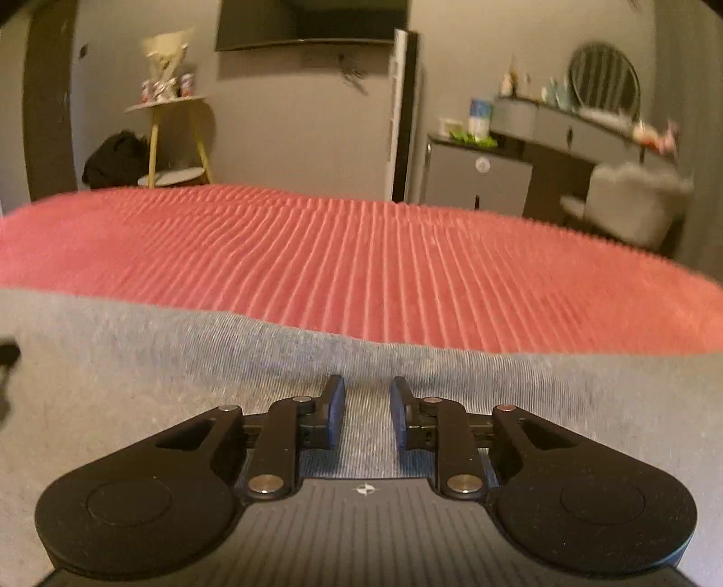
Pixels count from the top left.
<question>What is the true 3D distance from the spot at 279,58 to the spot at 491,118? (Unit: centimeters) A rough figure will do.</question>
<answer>128 cm.</answer>
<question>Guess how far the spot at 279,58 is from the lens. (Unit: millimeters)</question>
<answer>1565 mm.</answer>
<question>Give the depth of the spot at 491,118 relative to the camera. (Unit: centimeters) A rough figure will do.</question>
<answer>143 cm.</answer>
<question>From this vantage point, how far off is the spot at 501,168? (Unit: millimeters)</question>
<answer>1295 mm.</answer>
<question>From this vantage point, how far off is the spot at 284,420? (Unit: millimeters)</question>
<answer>83 mm.</answer>
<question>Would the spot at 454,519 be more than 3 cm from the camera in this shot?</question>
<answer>Yes.</answer>
